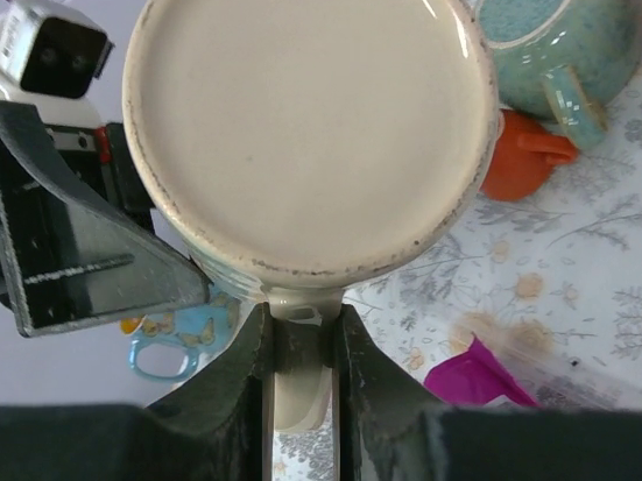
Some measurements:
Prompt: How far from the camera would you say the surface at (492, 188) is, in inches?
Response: 14.9 inches

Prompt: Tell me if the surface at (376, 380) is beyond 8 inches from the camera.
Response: No

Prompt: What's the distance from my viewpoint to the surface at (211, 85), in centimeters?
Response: 8.8 centimeters

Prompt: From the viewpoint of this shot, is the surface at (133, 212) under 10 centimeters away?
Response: No

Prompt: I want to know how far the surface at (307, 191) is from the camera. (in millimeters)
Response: 88 millimeters

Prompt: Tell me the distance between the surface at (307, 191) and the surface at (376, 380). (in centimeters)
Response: 3.5 centimeters

